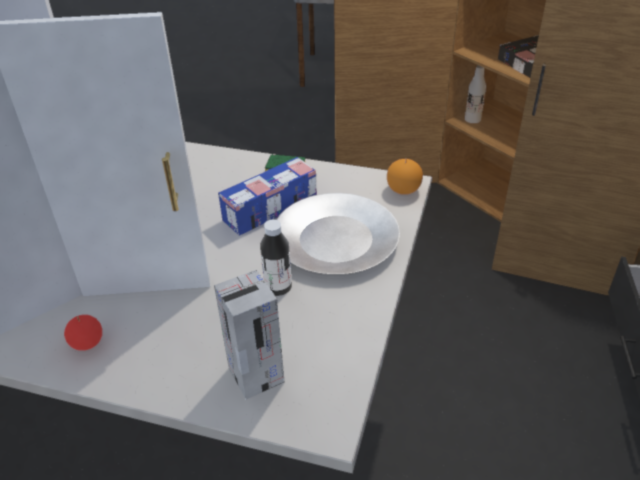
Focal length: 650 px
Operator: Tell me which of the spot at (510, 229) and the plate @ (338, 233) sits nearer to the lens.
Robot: The plate @ (338, 233).
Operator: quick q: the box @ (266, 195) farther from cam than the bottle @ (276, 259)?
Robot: Yes.
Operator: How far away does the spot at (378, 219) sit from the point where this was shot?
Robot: Approximately 4.5 feet.
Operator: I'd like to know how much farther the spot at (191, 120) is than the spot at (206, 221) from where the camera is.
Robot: Approximately 5.5 feet.
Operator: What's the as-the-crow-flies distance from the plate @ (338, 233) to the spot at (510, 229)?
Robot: Approximately 3.1 feet.
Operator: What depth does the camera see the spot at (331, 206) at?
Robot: Approximately 4.7 feet.
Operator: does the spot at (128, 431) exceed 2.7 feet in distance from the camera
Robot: Yes.
